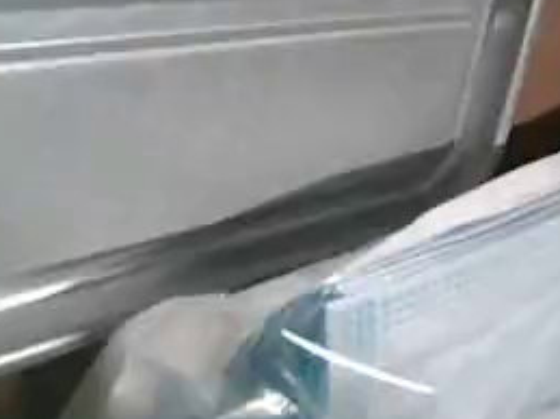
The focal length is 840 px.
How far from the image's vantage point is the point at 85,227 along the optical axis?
14.3cm

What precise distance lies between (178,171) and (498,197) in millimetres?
63

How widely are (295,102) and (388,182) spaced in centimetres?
3.7

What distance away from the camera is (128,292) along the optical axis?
0.153m

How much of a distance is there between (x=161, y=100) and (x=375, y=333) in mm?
55

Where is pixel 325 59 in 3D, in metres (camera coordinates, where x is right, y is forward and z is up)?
(0.009, 0.155, 0.027)

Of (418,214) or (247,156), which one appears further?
(418,214)

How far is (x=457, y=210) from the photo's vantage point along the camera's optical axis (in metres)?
0.159

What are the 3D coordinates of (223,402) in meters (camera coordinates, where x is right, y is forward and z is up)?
(-0.009, 0.141, -0.032)

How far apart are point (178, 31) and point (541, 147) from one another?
0.118m

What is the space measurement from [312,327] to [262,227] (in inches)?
1.20

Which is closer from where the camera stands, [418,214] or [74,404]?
[74,404]

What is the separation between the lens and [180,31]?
135mm

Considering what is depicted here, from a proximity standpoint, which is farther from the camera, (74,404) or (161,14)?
(74,404)

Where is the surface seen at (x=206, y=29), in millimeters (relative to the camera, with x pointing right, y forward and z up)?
(-11, 138, 29)

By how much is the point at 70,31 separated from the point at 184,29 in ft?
0.060

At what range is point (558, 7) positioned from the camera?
0.192 meters

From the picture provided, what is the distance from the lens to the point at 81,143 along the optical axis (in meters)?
0.135

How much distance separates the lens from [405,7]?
16.1 centimetres

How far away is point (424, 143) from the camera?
0.606 feet

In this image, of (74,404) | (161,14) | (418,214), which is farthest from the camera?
(418,214)

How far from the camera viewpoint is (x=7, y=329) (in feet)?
0.465

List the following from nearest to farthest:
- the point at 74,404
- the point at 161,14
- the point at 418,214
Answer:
1. the point at 161,14
2. the point at 74,404
3. the point at 418,214
